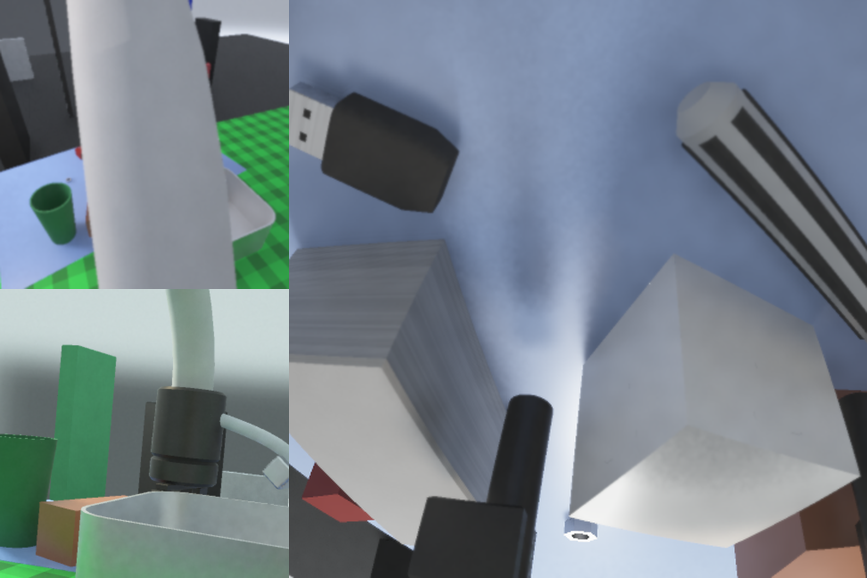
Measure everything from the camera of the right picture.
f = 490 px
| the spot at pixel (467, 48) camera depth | 3.0in |
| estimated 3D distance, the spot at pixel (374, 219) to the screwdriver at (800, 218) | 3.5in |
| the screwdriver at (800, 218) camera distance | 3.0in |
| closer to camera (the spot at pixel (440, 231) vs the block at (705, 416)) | the block at (705, 416) |
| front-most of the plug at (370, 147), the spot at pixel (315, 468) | the plug at (370, 147) |
